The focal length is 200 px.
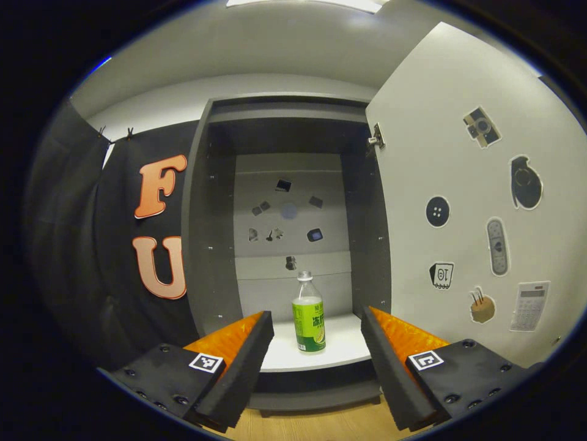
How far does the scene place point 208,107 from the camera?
1.078 ft

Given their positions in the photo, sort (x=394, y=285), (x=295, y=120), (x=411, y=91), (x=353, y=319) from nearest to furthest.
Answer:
1. (x=411, y=91)
2. (x=394, y=285)
3. (x=295, y=120)
4. (x=353, y=319)

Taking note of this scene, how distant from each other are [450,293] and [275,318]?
50.0cm

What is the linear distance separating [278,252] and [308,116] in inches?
16.39

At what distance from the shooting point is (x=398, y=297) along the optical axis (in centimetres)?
27.1

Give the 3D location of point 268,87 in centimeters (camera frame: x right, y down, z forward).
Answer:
(-30.9, -154.4, 156.6)

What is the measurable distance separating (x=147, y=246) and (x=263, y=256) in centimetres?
59.7

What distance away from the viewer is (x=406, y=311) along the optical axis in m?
0.244

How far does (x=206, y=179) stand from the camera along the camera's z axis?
0.369 meters

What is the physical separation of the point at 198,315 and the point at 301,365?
213 millimetres

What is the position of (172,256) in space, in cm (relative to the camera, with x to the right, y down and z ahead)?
(-52.6, 17.2, 70.9)

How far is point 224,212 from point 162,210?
473mm

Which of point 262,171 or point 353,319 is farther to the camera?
point 262,171

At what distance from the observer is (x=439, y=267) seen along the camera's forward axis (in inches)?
7.28

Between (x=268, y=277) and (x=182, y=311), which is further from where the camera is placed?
(x=182, y=311)

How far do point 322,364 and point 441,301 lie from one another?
253mm

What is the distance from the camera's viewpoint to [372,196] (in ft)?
1.325

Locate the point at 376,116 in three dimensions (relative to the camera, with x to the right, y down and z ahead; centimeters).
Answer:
(16.3, -24.2, 31.9)

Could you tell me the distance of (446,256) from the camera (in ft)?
0.572

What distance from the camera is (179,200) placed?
0.750 metres

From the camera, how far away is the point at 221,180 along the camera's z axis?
1.554 ft

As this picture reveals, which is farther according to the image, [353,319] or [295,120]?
[353,319]

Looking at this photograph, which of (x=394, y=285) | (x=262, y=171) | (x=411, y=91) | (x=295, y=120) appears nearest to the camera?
(x=411, y=91)
